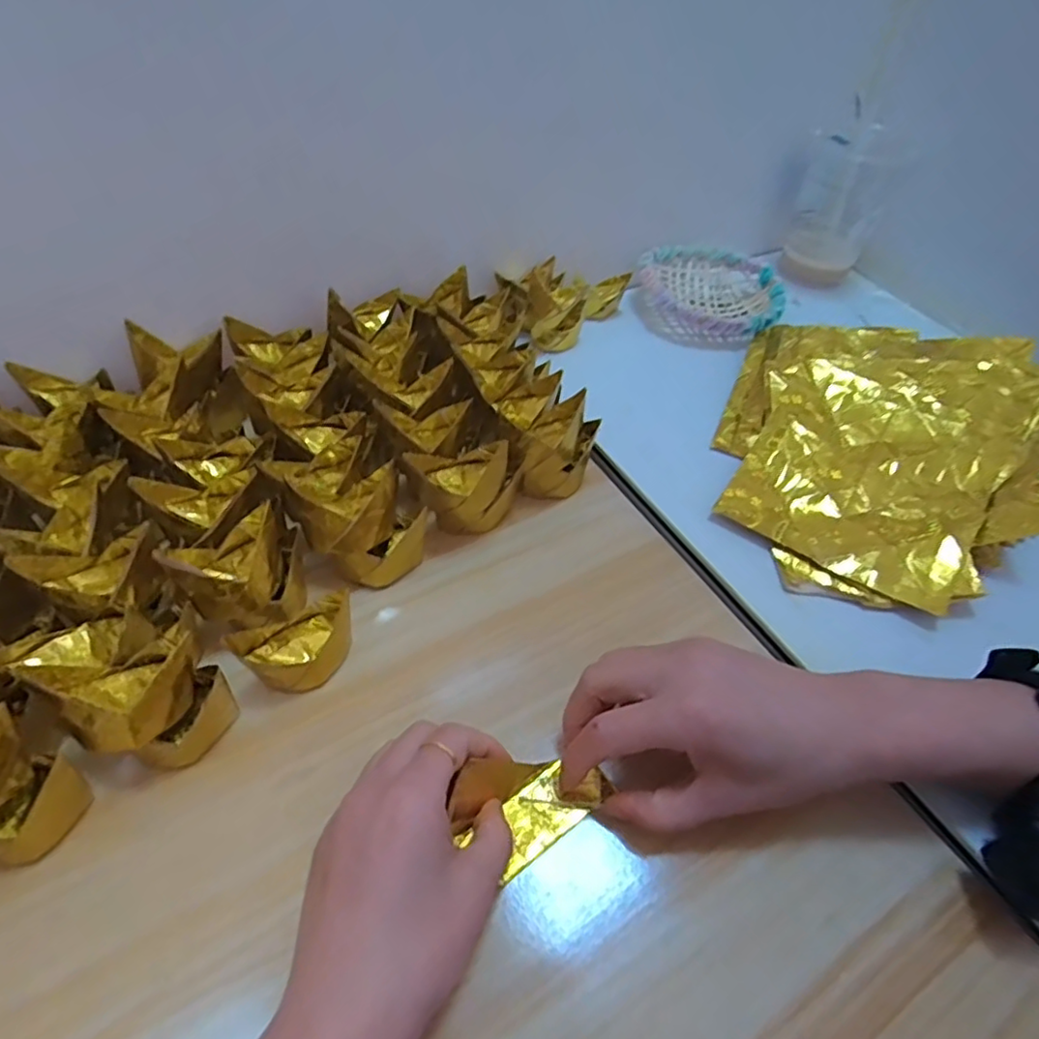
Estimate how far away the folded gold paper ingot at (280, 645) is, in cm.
32.3
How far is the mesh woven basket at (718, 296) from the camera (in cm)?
57.1
